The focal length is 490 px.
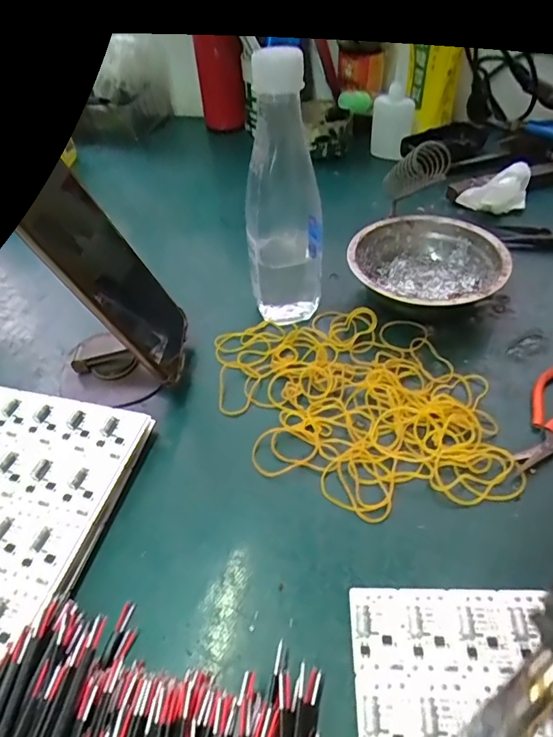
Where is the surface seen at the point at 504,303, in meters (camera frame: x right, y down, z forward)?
(0.186, -0.053, 0.402)

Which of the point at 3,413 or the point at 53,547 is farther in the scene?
the point at 3,413

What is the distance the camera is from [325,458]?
1.041 feet

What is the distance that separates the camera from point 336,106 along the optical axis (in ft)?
1.893

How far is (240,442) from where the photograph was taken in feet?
1.101

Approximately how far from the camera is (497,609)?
25.1 cm

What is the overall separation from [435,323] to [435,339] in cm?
1.6

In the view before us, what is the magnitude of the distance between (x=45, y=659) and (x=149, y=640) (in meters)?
0.049

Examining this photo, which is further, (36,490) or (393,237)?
(393,237)

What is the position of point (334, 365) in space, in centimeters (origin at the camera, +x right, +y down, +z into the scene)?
(4.3, -0.2, 36.6)

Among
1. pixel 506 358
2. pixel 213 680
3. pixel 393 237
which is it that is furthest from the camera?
pixel 393 237

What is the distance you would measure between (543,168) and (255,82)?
0.300 meters

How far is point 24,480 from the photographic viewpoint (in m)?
0.299

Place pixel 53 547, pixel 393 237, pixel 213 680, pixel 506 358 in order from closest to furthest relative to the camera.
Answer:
1. pixel 213 680
2. pixel 53 547
3. pixel 506 358
4. pixel 393 237

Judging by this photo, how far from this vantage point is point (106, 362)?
381 millimetres

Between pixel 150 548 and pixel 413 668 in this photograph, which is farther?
pixel 150 548

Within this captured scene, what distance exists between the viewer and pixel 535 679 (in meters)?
0.153

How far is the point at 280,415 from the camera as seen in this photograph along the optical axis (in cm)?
33.9

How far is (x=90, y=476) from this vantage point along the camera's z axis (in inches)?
11.79

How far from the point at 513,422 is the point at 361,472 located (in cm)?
11.2

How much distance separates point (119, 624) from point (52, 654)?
3.5 centimetres

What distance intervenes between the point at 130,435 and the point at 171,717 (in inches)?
6.34

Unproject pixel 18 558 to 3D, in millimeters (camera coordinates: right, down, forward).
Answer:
(-139, 103, 265)
